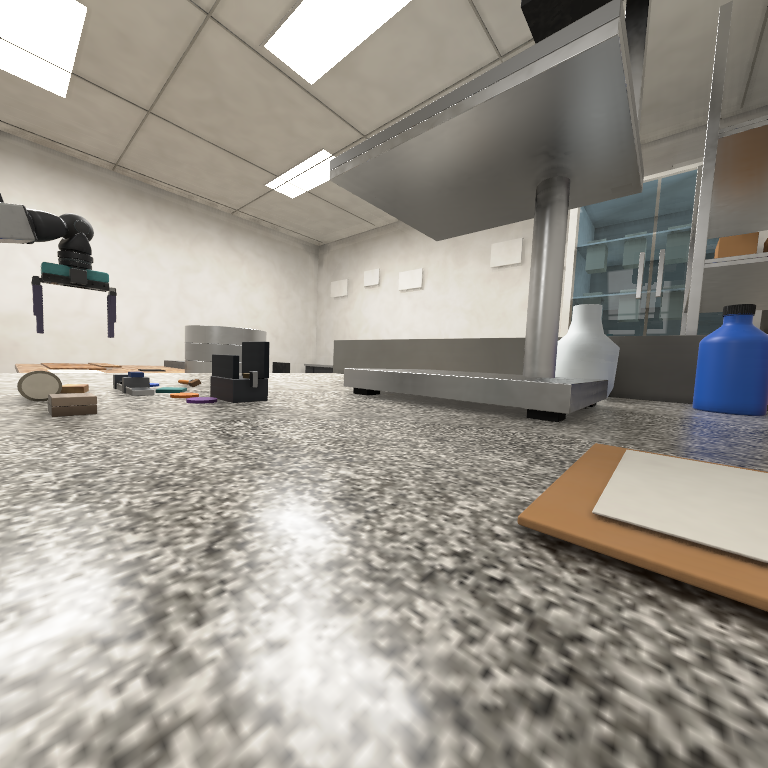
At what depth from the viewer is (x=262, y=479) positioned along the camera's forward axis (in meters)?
0.323

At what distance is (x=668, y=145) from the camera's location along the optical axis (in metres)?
3.372

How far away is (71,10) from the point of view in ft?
7.754

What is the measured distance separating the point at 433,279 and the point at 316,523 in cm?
537.7

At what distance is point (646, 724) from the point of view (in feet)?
0.372

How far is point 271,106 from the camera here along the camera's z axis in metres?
3.204

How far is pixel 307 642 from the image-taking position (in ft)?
0.460

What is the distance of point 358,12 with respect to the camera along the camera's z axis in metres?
2.293

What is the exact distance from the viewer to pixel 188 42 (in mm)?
2580

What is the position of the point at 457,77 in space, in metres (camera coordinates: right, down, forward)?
(0.625, -2.604, 2.790)

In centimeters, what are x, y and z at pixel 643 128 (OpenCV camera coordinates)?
(259.4, -255.4, 328.2)

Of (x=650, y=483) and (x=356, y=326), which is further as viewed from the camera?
(x=356, y=326)

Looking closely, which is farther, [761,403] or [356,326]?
[356,326]

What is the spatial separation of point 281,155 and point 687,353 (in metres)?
4.482

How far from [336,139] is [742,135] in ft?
11.541

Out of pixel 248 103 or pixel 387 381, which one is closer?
pixel 387 381

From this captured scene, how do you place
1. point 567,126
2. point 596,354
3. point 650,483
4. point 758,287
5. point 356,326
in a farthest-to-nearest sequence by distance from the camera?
point 356,326
point 758,287
point 596,354
point 567,126
point 650,483

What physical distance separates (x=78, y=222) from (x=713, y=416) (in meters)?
1.835

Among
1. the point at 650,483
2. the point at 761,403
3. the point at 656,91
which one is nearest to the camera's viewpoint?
the point at 650,483

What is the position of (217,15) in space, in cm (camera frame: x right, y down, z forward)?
(-119.9, -265.3, 236.4)

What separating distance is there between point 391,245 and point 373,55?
10.453 feet

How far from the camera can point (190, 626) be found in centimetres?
14.6

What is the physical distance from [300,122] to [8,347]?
4287mm
